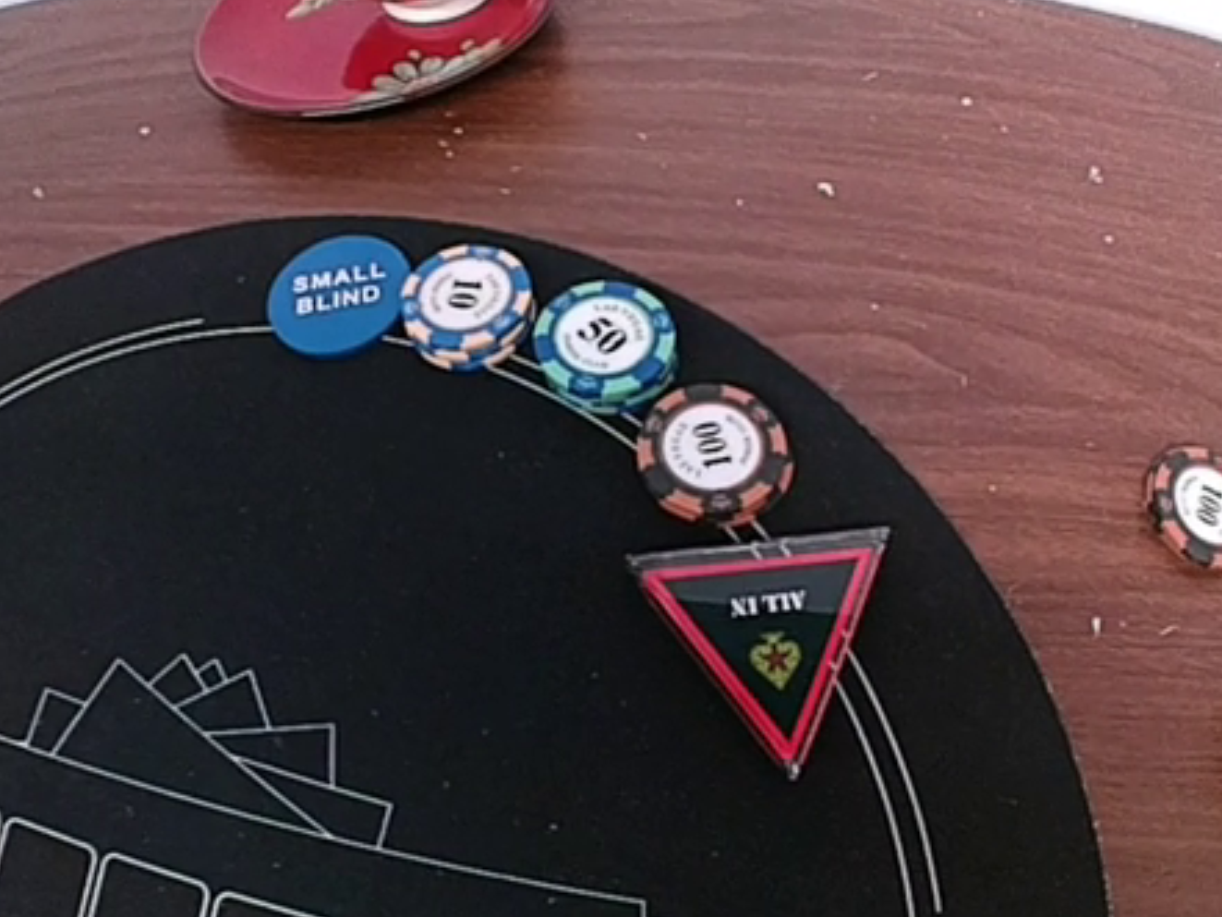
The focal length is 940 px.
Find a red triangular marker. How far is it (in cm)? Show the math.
Location: (766, 610)
Edge pixels: (758, 544), (785, 772)
Size in the image = √((785 − 758)² + (772 − 544)²) = 230 px
True size ≈ 5.9 cm
Depth = focal length × true size ÷ size in the image = 940 × 5.9 ÷ 230 = 24.1 cm
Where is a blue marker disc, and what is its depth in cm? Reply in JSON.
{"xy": [336, 297], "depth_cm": 28.5}
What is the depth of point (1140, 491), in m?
0.253
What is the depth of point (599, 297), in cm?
26.8
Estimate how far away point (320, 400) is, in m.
0.272
